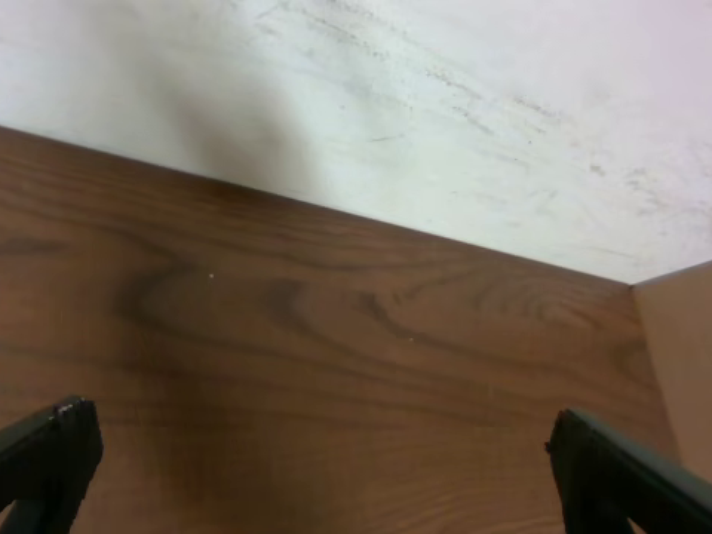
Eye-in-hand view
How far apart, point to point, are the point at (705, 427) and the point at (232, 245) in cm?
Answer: 50.6 cm
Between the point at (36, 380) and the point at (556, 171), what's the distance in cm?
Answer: 35.0 cm
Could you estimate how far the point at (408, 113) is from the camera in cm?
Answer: 28.2 cm
